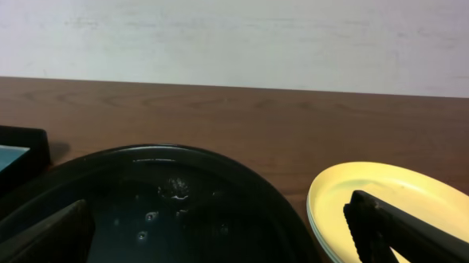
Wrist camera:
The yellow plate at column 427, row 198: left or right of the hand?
right
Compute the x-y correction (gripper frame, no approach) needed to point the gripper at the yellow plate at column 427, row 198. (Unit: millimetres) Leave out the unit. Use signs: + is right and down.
[251, 136]
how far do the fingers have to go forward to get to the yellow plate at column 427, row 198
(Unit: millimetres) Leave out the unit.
167
